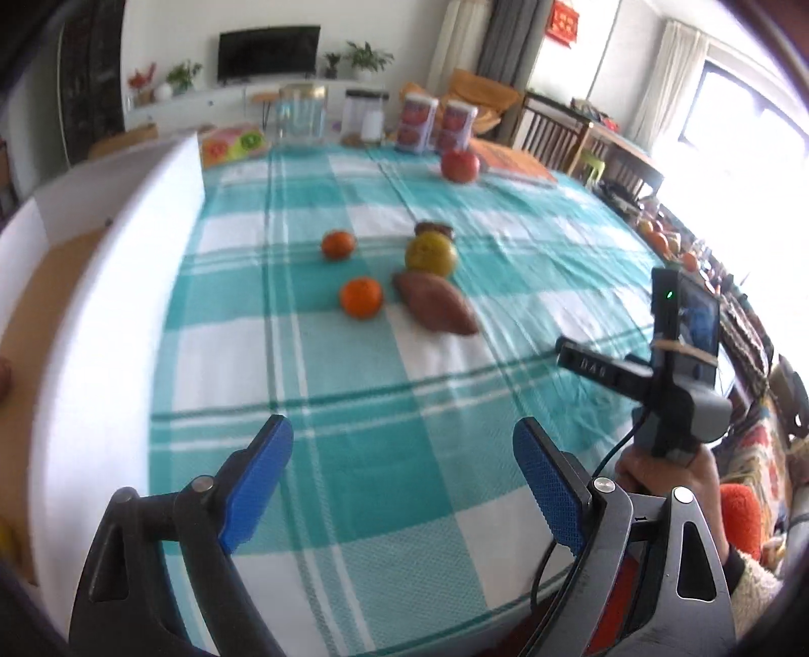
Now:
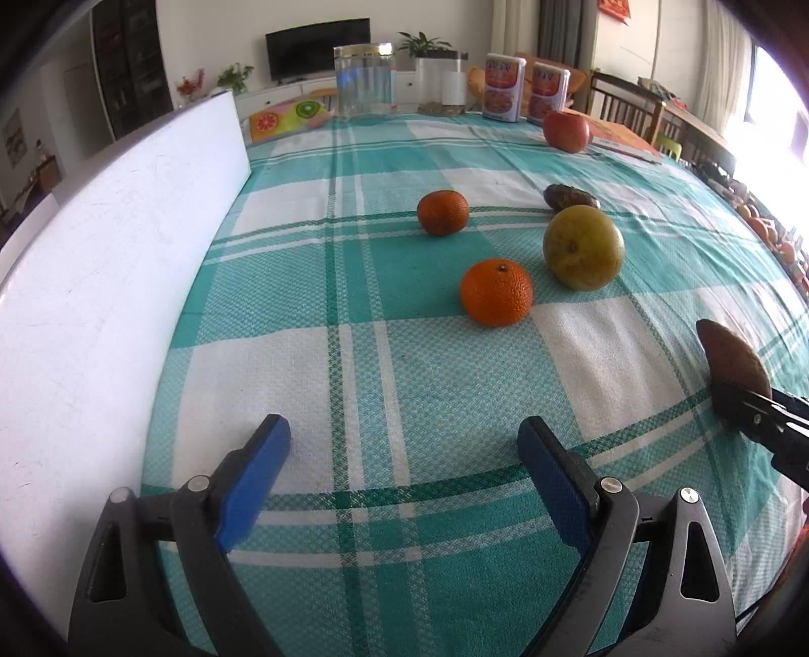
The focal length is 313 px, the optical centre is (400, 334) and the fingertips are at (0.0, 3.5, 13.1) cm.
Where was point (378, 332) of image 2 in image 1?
[293, 319]
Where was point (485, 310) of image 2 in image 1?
[352, 308]
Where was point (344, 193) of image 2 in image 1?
[275, 224]
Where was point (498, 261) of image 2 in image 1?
[364, 279]
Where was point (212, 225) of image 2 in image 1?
[182, 244]
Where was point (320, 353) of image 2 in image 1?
[260, 331]
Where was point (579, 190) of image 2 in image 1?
[440, 224]
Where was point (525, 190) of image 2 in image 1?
[405, 223]
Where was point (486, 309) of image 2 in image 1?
[353, 308]
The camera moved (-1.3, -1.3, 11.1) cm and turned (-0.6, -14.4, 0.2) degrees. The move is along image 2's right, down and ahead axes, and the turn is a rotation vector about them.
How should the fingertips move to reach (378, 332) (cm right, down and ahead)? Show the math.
In image 1: (293, 319)
Lens distortion: too large to triangulate
Depth by eye ~ 14.4 cm
Right of the camera = (x - centre x) * depth / focal length = (378 - 400) * 14.4 / 313 = -1.0 cm
Down from the camera = (y - centre y) * depth / focal length = (332 - 334) * 14.4 / 313 = -0.1 cm
From the fingertips = (right, down, depth) - fingertips = (-1.0, -0.1, 14.4) - (0.0, 3.5, 13.1) = (-1.0, -3.6, 1.3) cm
Is that point where the fingertips would close? no
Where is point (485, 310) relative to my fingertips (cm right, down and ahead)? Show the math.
In image 1: (352, 308)
Lens distortion: small
With the camera's turn undone = (352, 308) rotated by (0.6, 14.4, -0.2) degrees = (431, 305)
Shift in x = 431 - 485 = -54 px
Pixels from centre = 431 - 400 = 31 px
Depth = (focal length * move right - pixels from centre * move ahead) / shift = (313 * (-1.3) - 31 * 11.1) / (-54) = (-406.9 - 344.1) / (-54) = -751 / (-54) = 13.9 cm
Right of the camera = (x - centre x) * depth / focal length = (485 - 400) * 13.9 / 313 = 3.8 cm
Down from the camera = (y - centre y) * depth / focal length = (310 - 334) * 13.9 / 313 = -1.1 cm
From the fingertips = (right, down, depth) - fingertips = (3.8, -1.1, 13.9) - (0.0, 3.5, 13.1) = (3.8, -4.6, 0.8) cm
Is that point where the fingertips would close? no
